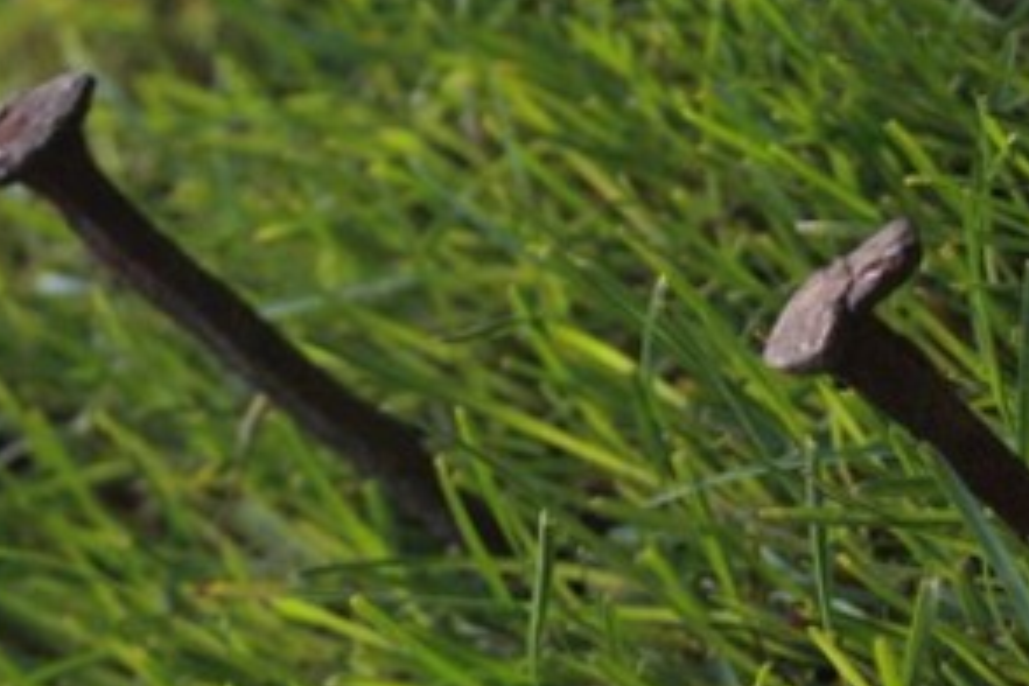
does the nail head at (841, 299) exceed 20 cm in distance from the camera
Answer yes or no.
Yes
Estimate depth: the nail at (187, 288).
Approximately 48.3 cm
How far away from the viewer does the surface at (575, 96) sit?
Approximately 55.2 cm
